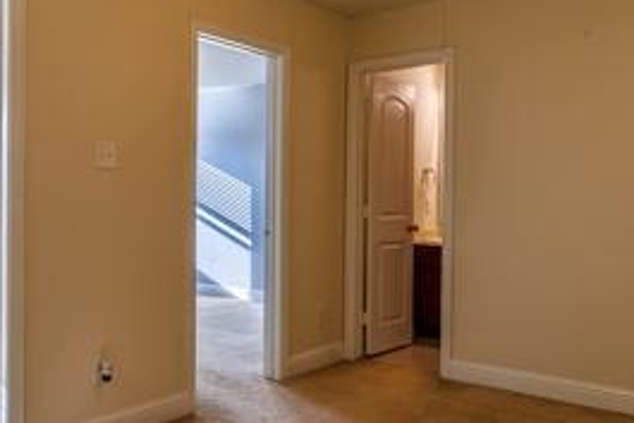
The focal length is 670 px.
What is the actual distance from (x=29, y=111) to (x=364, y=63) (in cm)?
268

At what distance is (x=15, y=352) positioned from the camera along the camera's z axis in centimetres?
260

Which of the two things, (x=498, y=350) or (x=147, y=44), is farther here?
(x=498, y=350)

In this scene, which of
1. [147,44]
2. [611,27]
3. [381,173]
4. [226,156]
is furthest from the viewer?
[226,156]

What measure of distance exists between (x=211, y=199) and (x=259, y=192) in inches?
30.2

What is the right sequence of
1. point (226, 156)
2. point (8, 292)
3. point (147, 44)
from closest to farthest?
point (8, 292)
point (147, 44)
point (226, 156)

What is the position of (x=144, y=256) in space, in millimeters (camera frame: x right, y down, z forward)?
(-859, 224, 3239)

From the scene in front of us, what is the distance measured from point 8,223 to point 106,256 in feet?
1.85

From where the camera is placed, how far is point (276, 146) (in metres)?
4.18

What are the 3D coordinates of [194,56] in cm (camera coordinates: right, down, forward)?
(-66, -83, 352)

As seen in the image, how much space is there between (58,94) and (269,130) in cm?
166

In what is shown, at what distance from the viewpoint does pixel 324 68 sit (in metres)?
4.59

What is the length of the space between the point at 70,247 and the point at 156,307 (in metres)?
0.64

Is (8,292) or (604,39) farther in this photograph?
(604,39)

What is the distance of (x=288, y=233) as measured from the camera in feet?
13.9

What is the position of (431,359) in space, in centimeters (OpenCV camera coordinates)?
(76, 104, 499)

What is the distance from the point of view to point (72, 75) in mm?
2816

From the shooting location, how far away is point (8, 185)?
2550 millimetres

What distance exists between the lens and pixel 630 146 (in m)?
3.99

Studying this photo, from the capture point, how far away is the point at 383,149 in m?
5.09

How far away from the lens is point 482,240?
4433mm

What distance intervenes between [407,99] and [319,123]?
121 cm

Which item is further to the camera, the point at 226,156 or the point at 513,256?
the point at 226,156
